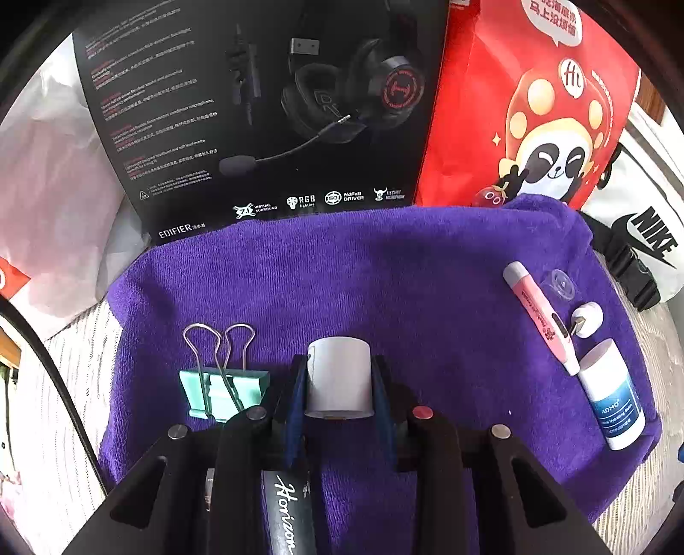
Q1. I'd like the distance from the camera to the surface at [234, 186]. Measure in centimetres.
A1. 15.0 cm

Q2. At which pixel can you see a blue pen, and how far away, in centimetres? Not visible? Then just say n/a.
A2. n/a

